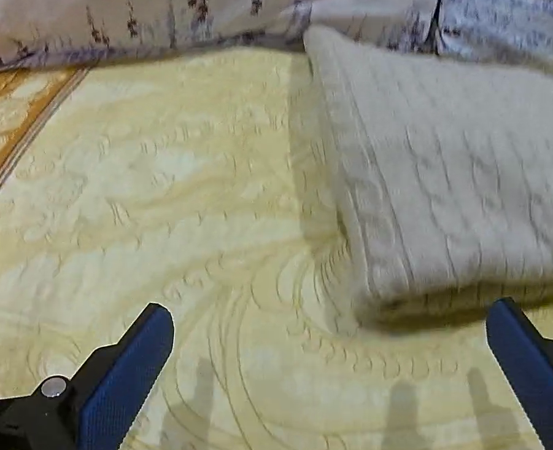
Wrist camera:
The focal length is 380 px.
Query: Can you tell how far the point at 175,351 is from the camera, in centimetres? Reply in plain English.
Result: I'd say 14.3 centimetres.
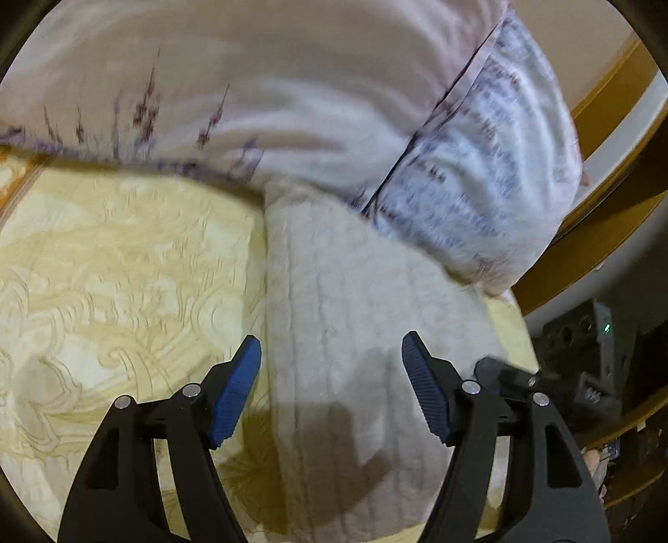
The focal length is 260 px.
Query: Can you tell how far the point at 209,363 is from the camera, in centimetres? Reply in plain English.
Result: I'd say 12.7 centimetres.
